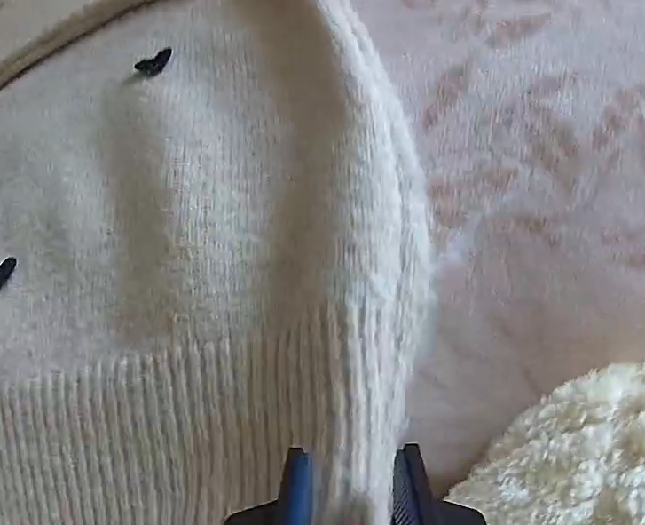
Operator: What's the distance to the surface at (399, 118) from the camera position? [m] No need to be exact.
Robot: 0.20 m
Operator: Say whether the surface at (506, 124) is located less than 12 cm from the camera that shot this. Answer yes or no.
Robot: no
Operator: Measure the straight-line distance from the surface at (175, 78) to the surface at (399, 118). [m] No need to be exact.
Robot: 0.12 m
